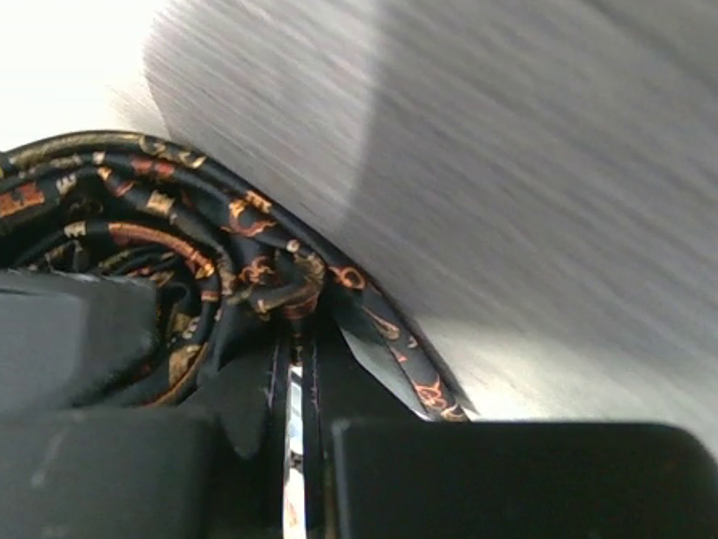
(1) The spot at 111,152 vs the spot at 47,86, which is nearer the lens? Answer in a sentence.
Solution: Between the spot at 47,86 and the spot at 111,152, the nearer to the camera turns out to be the spot at 111,152.
(2) Depth reading at the spot at 528,200, in cm? Answer in a sentence.
Solution: The spot at 528,200 appears at a camera distance of 6.7 cm.
(3) Is the spot at 152,63 at less than 4.4 cm from the camera? (yes/no)
Solution: no
(4) Find the distance between the spot at 163,106 and the camera. Measure in cm. Answer in a sentence.
Solution: The scene depth at the spot at 163,106 is 10.8 cm.
(5) depth check: the spot at 211,292 vs the spot at 234,102, which is farther
Answer in a sentence.
Solution: Ranking the spot at 211,292 and the spot at 234,102 by depth, the farther comes out as the spot at 211,292.
